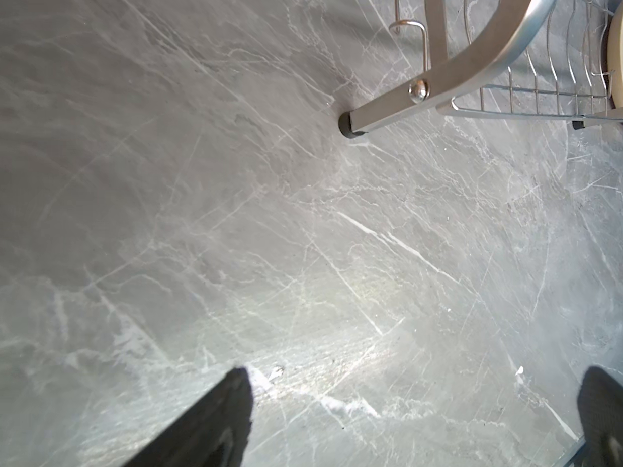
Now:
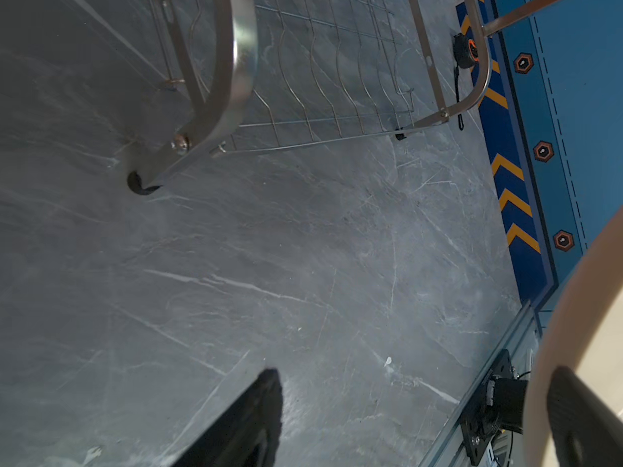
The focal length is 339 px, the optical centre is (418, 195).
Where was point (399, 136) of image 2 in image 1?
[576, 124]
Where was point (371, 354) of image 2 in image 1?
[506, 357]
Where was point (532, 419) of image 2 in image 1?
on the gripper
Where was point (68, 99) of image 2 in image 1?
[308, 31]
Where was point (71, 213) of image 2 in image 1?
[294, 143]
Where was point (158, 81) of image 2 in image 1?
[377, 24]
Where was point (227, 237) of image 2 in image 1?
[406, 197]
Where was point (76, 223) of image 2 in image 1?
[296, 153]
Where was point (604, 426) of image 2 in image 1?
on the gripper
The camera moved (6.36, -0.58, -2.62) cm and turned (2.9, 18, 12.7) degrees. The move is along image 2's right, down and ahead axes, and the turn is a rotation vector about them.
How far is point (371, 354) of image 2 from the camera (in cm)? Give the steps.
Same point in image 1: (506, 357)
Lens distortion: small, but non-square pixels can throw off triangulation
Depth by eye ≈ 36.1 cm
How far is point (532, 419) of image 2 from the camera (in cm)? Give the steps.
Same point in image 1: it moves with the camera, so can't triangulate
Depth by eye ≈ 11.7 cm
